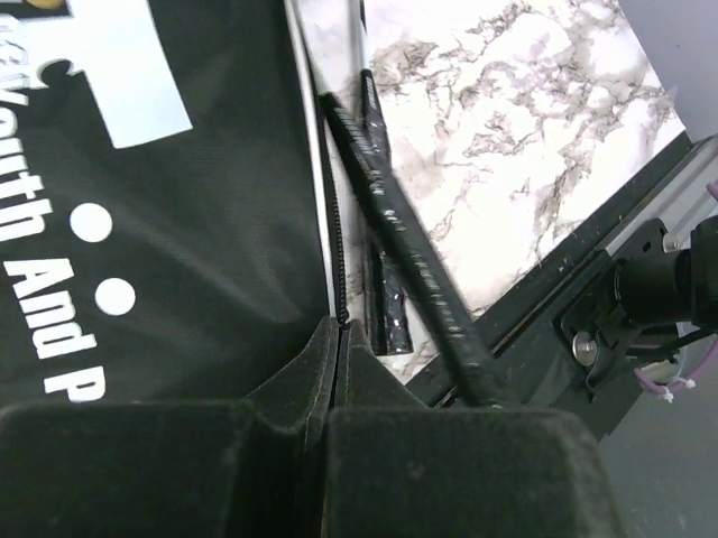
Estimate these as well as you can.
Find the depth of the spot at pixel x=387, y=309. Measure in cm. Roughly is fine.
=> It's about 29 cm away.
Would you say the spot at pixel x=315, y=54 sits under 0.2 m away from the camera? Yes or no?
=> no
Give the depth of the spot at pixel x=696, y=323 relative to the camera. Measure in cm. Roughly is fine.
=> The camera is 34 cm from the spot at pixel x=696, y=323.
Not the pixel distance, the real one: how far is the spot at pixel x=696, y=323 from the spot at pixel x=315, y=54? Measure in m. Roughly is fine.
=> Somewhere around 0.36 m.
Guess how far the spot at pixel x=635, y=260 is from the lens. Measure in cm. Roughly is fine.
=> That's 40 cm.
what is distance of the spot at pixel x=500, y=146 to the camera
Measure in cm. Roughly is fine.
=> Its depth is about 39 cm.
